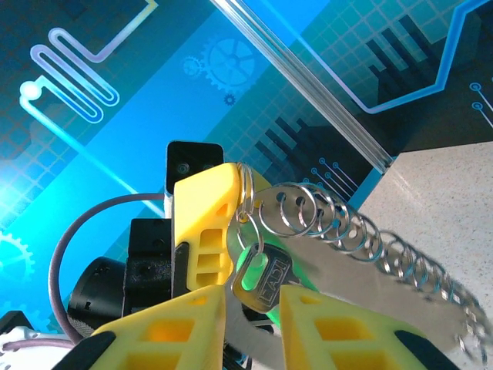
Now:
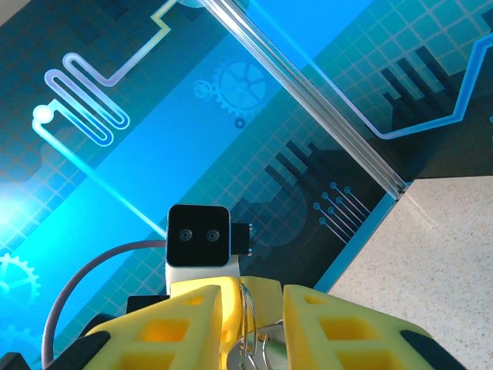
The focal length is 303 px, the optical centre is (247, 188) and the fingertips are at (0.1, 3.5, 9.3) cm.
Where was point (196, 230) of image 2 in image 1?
[192, 164]
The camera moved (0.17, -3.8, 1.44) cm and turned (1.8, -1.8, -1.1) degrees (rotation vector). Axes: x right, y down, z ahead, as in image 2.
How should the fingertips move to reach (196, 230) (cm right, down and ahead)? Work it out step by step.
Match in image 1: (192, 164)
Lens distortion: small
With the camera's turn undone = (192, 164) rotated by (-1.8, 1.8, 1.1) degrees = (202, 173)
Disparity in y = 173 - 230 = -57 px
Pixels from centre = 173 - 188 = -15 px
Depth = (focal length * move down - pixels from centre * move ahead) / disparity = (303 * (-3.8) - (-15) * 1.44) / (-57) = (-1151.4 - (-21.6)) / (-57) = -1129.8 / (-57) = 19.8 cm
Right of the camera = (x - centre x) * depth / focal length = (196 - 247) * 19.8 / 303 = -3.3 cm
Down from the camera = (y - centre y) * depth / focal length = (230 - 188) * 19.8 / 303 = 2.7 cm
From the fingertips = (right, down, depth) - fingertips = (-3.3, 2.7, 19.8) - (0.1, 3.5, 9.3) = (-3.4, -0.8, 10.5) cm
Between the fingers? no
